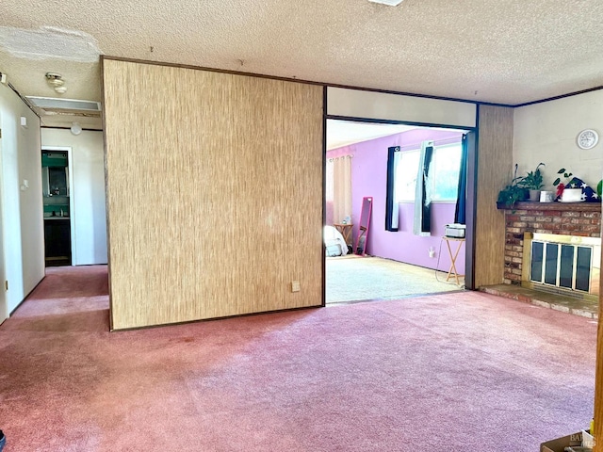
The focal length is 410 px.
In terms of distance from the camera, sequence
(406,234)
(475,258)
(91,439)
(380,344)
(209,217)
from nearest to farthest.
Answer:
(91,439) → (380,344) → (209,217) → (475,258) → (406,234)

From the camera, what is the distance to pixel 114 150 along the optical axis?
11.5ft

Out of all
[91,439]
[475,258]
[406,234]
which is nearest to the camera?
[91,439]

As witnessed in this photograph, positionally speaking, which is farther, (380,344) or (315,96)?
(315,96)

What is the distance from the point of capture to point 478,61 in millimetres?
3676

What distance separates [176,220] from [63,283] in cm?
305

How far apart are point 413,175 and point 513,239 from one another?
8.07ft

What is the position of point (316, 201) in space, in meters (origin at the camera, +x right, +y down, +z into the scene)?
(0.16, -0.26, 4.34)

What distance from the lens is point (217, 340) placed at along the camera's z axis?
3371 mm

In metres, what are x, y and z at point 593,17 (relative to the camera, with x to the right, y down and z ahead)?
(1.97, -1.41, 2.75)

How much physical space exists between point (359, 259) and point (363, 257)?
0.96 ft

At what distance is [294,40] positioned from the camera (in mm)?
3141

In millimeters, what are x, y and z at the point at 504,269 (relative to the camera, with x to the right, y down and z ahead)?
(2734, 590, 5484)

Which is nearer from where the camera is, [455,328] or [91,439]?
[91,439]

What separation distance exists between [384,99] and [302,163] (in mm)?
1293

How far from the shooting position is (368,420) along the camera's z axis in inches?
84.5

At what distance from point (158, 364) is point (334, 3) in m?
2.69

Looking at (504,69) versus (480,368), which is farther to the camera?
(504,69)

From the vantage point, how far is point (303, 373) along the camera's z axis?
273 cm

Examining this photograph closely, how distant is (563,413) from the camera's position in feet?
7.27

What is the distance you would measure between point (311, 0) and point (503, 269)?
445 centimetres

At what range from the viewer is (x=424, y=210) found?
271 inches

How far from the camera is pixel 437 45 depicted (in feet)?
10.8
